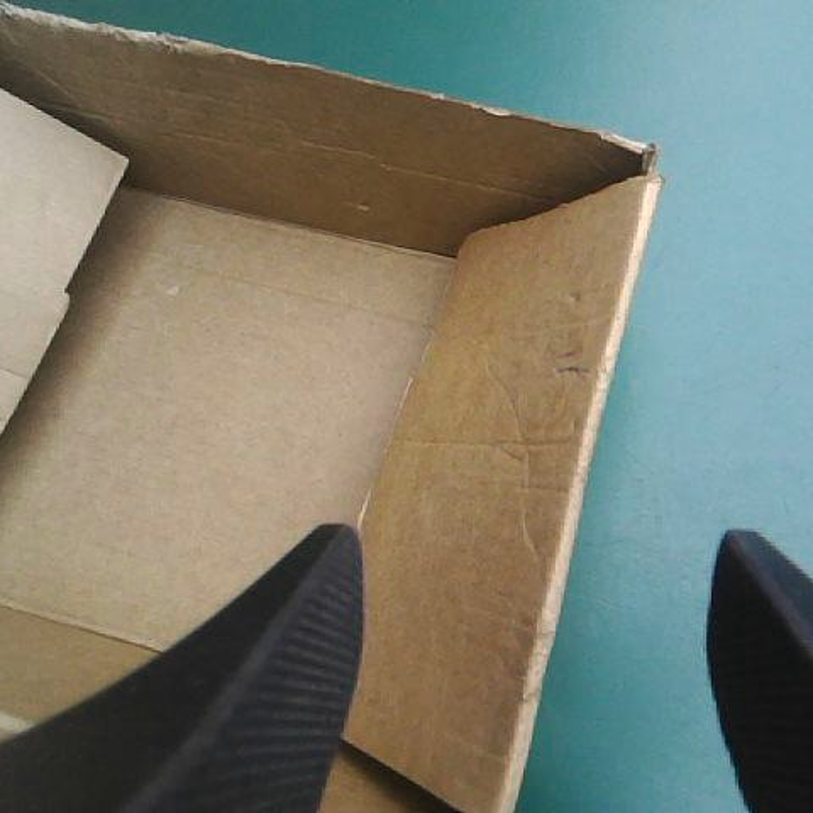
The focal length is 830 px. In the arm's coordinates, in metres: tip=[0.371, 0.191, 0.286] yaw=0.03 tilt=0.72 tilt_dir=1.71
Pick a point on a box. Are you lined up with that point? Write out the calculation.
Box: pixel (349, 288)
Going straight down, the gripper lands at: (576, 642)
Error right in the image ≈ -0.087 m
Error up in the image ≈ 0.128 m
Image right, in the arm's axes = (cos(yaw), sin(yaw)) = (cos(0.03), sin(0.03)) = (1.000, 0.030)
Image up, in the arm's axes = (-sin(yaw), cos(yaw)) = (-0.030, 1.000)
Move = error right × image right + error up × image up = -0.087 × (1.000, 0.030) + 0.128 × (-0.030, 1.000) = (-0.091, 0.125) m
New position = tip + move = (0.371, 0.191) + (-0.091, 0.125) = (0.280, 0.316) m
Length of the move = √((-0.091)² + 0.125²) = 0.155 m
Lined up (within 0.02 m)? 0.155 ≥ 0.02, so no
